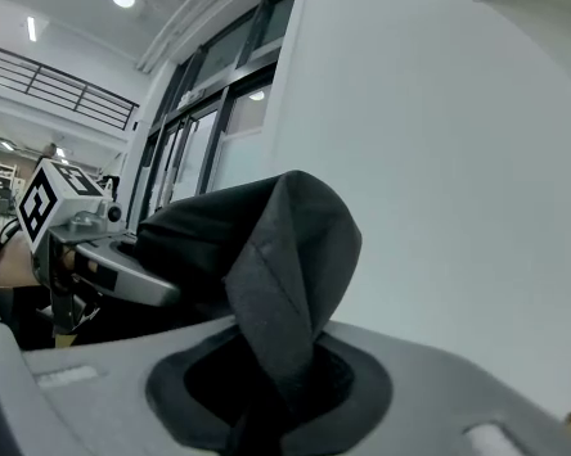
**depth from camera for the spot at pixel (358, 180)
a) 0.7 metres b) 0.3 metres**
a

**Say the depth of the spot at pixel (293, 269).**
0.1 metres

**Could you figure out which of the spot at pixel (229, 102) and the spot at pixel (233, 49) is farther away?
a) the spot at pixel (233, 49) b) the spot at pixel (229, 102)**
a

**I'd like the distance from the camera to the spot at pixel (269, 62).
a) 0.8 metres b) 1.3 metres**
b

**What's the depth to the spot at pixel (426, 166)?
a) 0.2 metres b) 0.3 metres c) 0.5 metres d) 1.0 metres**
c

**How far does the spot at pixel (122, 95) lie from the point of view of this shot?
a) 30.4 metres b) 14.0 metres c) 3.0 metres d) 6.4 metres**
c

